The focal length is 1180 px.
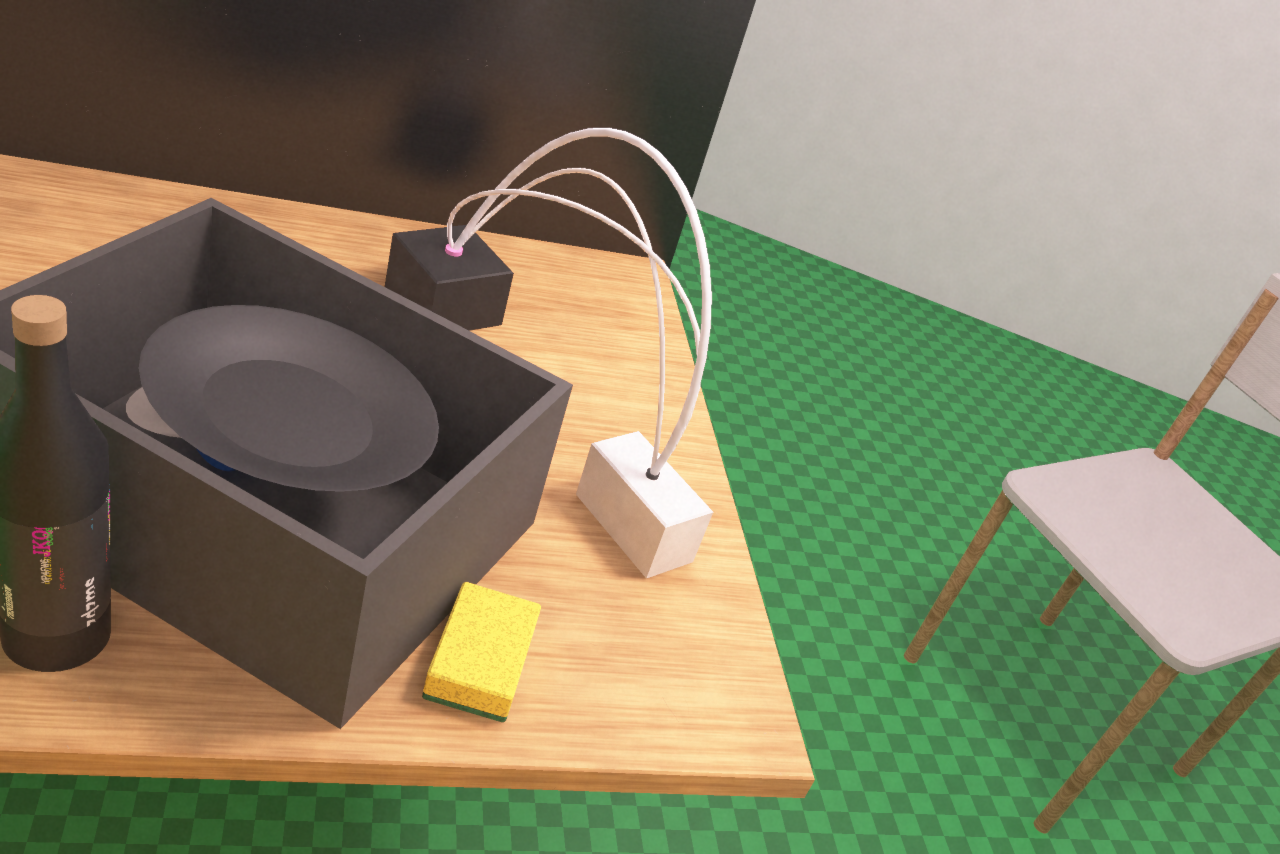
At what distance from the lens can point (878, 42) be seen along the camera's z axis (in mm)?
3111

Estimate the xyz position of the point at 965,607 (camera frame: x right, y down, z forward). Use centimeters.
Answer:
(66.8, 37.0, 241.4)

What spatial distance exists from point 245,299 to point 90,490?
390mm

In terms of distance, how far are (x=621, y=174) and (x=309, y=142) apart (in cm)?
38.7

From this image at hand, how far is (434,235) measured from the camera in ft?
4.43

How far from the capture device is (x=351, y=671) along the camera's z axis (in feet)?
2.82

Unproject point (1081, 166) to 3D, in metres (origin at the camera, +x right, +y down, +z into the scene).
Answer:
(1.173, -0.692, 3.125)

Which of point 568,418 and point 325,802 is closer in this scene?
point 568,418

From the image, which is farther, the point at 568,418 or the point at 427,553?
the point at 568,418

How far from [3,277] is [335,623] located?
2.120ft

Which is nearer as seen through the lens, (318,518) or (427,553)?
(427,553)

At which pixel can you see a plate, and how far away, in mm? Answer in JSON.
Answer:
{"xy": [288, 398], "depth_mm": 990}

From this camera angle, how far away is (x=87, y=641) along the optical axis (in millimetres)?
874

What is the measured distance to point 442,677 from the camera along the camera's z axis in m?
0.92

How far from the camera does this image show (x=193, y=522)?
85.6 centimetres

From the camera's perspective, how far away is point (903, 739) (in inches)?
82.23

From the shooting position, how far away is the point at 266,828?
1.65m

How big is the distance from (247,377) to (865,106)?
2.55m
